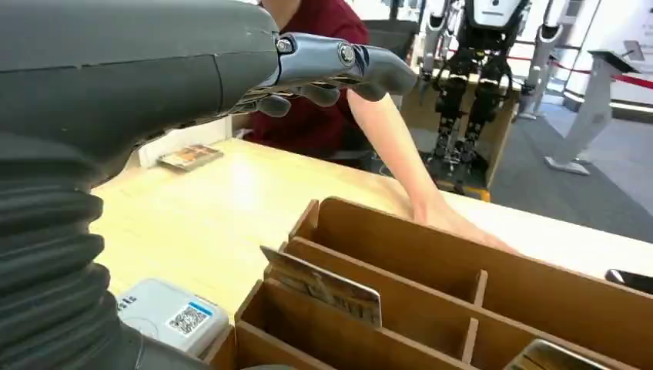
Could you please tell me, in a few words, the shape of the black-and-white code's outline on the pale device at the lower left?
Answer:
Square
How far away does point (x=483, y=95) sit from the point where this was shot? No need to be exact.
Answer:
1705 mm
Which one is more in the foreground, the box at (x=430, y=270) or point (x=323, y=153)?
Answer:
The box at (x=430, y=270)
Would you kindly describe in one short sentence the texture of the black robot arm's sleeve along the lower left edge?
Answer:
It has a series of raised, rounded ridges, like a bellows.
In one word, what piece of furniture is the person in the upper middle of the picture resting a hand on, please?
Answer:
Table
